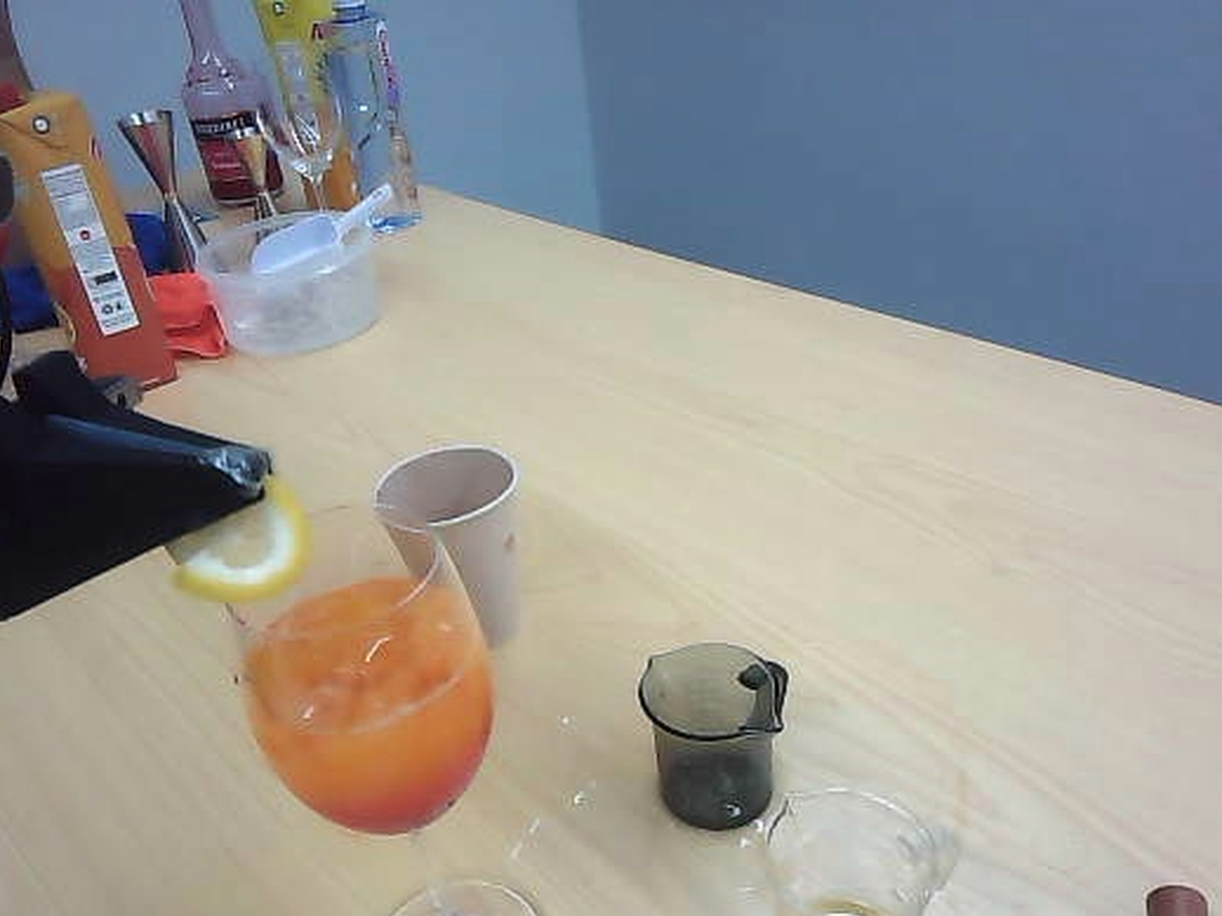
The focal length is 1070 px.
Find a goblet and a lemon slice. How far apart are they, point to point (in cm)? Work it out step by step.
Goblet: at (368, 684), depth ≈ 31.4 cm
Lemon slice: at (246, 549), depth ≈ 32.5 cm
Offset across the image ≈ 5.5 cm
Depth offset = 32.5 − 31.4 = 1.1 cm
Straight-line distance = √(offset across the image² + depth offset²) = √(5.5² + 1.1²) = 5.6 cm
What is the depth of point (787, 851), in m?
0.448
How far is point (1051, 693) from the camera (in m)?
0.503
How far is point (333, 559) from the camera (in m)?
0.345
